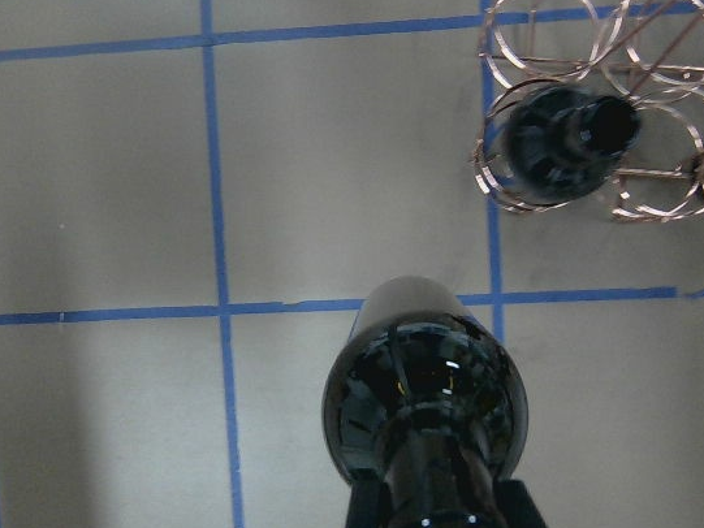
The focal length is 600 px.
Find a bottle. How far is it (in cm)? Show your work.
Location: (568, 135)
Endpoints: (561, 86), (585, 193)
Size in the image = √((585 − 561)² + (193 − 86)²) = 110 px
Real size ≈ 6.7 cm
Distance = focal length × real size / size in the image = 600 × 6.7 / 110 = 36.5 cm
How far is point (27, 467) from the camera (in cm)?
56.3
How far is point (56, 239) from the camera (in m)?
0.543
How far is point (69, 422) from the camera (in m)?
0.557
